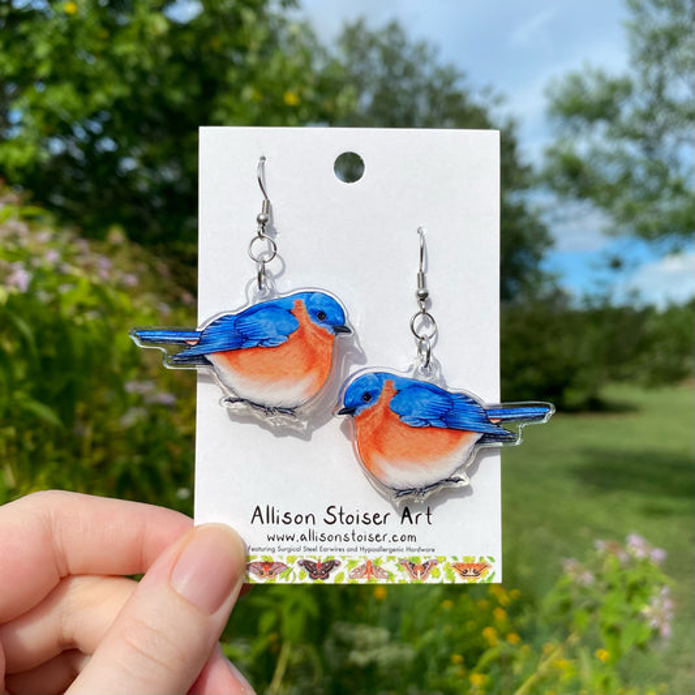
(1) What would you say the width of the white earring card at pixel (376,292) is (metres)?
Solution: ~0.059 m
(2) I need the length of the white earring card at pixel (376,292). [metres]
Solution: ~0.089 m
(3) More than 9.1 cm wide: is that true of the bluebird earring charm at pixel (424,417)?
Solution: no
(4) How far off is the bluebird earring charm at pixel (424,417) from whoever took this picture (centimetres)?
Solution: ~18.7 cm
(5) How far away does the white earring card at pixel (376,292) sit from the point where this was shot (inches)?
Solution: ~7.6 in
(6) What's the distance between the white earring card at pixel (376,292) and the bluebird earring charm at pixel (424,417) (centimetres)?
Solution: ~2.7 cm
